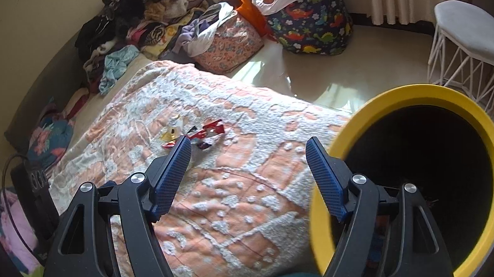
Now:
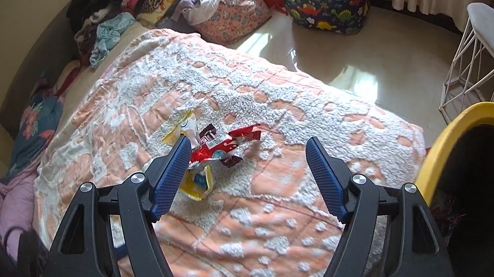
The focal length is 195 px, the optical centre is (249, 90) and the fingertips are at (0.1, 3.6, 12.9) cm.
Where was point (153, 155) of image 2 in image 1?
[153, 151]
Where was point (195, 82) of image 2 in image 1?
[185, 99]
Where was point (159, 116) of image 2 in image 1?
[159, 124]
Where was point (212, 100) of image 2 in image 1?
[196, 110]
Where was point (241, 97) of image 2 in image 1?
[216, 106]
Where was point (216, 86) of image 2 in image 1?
[199, 100]
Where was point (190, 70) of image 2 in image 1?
[183, 91]
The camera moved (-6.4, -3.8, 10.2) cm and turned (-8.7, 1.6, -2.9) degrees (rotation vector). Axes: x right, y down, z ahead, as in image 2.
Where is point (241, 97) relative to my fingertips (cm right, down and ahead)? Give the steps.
Same point in image 1: (216, 106)
Lens distortion: small
Without the rotation = (216, 106) rotated by (8.7, -1.6, 2.9) degrees = (210, 75)
Disparity in x = 210 - 241 = -31 px
Pixels from centre = 210 - 249 = -39 px
Depth = (focal length * move right - pixels from centre * move ahead) / disparity = (195 * (-6.4) - (-39) * 10.2) / (-31) = (-1248 - (-397.8)) / (-31) = -850.2 / (-31) = 27.4 cm
Right of the camera = (x - centre x) * depth / focal length = (241 - 249) * 27.4 / 195 = -1.1 cm
Down from the camera = (y - centre y) * depth / focal length = (97 - 90) * 27.4 / 195 = 1.0 cm
Offset = (right, down, depth) - fingertips = (-1.1, 1.0, 27.4) - (0.1, 3.6, 12.9) = (-1.2, -2.6, 14.5) cm
Is that point where the fingertips would close? no
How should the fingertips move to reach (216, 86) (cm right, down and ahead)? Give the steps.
Same point in image 1: (199, 100)
Lens distortion: small
Without the rotation = (199, 100) rotated by (8.7, -1.6, 2.9) degrees = (193, 68)
Disparity in x = 193 - 216 = -23 px
Pixels from centre = 193 - 249 = -56 px
Depth = (focal length * move right - pixels from centre * move ahead) / disparity = (195 * (-6.4) - (-56) * 10.2) / (-23) = (-1248 - (-571.2)) / (-23) = -676.8 / (-23) = 29.4 cm
Right of the camera = (x - centre x) * depth / focal length = (216 - 249) * 29.4 / 195 = -5.0 cm
Down from the camera = (y - centre y) * depth / focal length = (86 - 90) * 29.4 / 195 = -0.6 cm
Offset = (right, down, depth) - fingertips = (-5.0, -0.6, 29.4) - (0.1, 3.6, 12.9) = (-5.1, -4.2, 16.5) cm
Is that point where the fingertips would close? no
